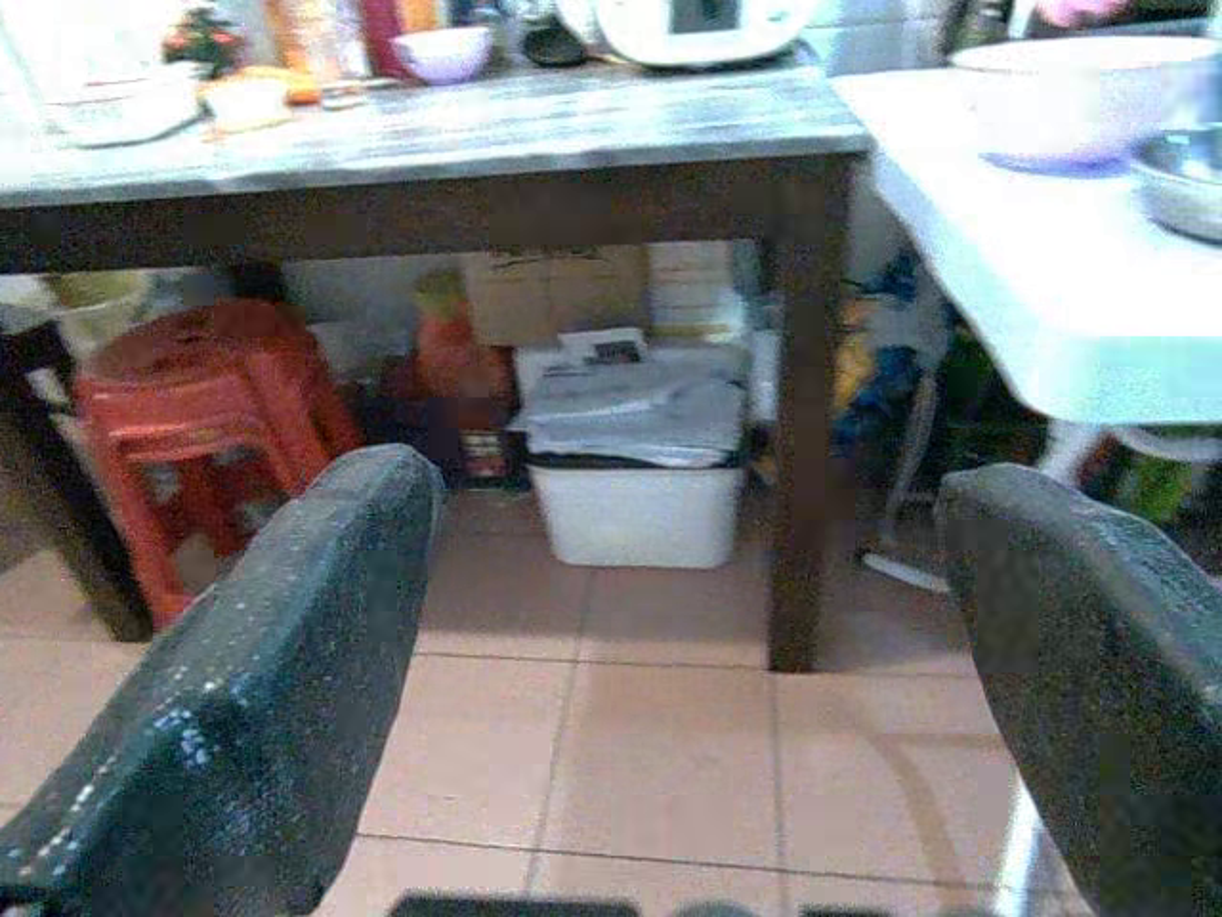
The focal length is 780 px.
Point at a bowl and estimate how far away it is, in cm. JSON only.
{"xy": [443, 56], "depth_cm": 106.8}
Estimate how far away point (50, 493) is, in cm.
102.2
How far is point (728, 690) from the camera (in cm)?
102.0
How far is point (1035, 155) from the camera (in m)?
0.483
